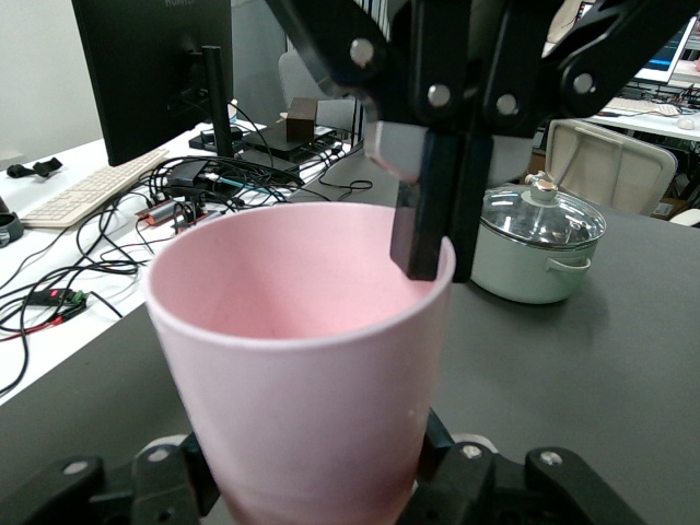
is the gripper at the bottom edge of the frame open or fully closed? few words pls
Partly open

Can you see whether the pot @ 538,244 or the spot at 139,266 is farther from the camera?
The spot at 139,266

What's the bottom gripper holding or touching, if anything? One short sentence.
It has a pink cup between its fingers.

Quick check: how far is the cup @ 301,373 from the pot @ 538,244, in m?
0.695 metres

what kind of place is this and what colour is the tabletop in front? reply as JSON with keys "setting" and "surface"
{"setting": "office or lab workspace", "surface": "dark grey tabletop"}

please estimate depth for the spot at 494,322
Report lengths in m.
0.737 metres

